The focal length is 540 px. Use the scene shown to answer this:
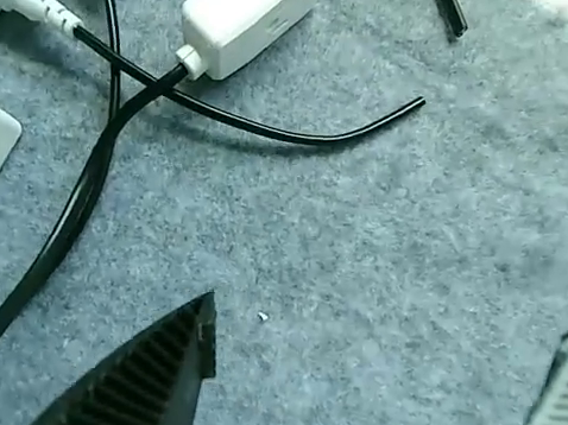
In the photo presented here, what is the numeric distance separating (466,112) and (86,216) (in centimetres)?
13.3

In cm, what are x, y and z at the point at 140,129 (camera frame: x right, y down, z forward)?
(-5.0, -2.9, 18.8)

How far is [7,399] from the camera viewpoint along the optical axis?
0.563 feet

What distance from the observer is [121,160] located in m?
0.18

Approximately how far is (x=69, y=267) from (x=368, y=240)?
0.10m

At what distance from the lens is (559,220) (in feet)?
0.60

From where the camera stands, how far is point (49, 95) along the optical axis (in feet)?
0.62

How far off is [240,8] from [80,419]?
0.12 meters

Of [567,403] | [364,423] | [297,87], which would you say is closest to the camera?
[567,403]

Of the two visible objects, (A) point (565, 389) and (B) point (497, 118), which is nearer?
(A) point (565, 389)

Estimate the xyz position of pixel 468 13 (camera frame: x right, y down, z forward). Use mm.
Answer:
(64, -69, 196)

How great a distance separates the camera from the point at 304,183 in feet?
0.61

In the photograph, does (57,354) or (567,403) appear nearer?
(567,403)

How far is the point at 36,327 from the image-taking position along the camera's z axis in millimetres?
176

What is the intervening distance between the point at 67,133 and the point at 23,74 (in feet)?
0.09

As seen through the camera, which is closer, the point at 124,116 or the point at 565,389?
the point at 565,389

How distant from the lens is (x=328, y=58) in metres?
0.19

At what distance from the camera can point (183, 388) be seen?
0.344 ft

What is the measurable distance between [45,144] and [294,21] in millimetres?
97

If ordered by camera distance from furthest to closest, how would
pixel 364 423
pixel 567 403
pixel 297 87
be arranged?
1. pixel 297 87
2. pixel 364 423
3. pixel 567 403

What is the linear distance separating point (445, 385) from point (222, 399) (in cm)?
7.1

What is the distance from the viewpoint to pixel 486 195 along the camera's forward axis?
184 millimetres

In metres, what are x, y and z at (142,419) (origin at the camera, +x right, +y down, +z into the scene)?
(-0.024, 0.036, 0.089)
